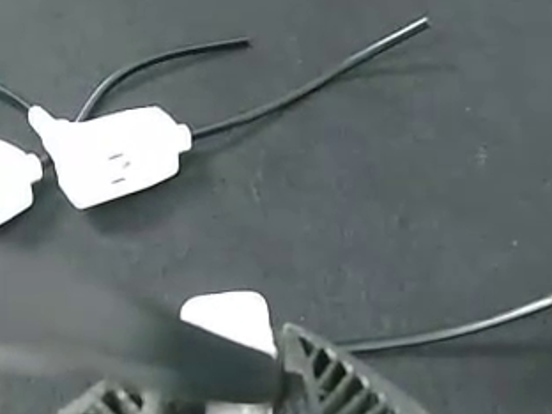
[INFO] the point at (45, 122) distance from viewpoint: 13 in
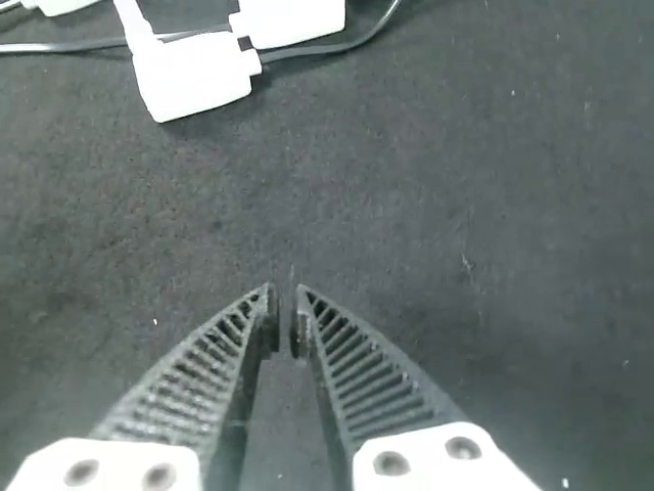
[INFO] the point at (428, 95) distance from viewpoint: 8 in
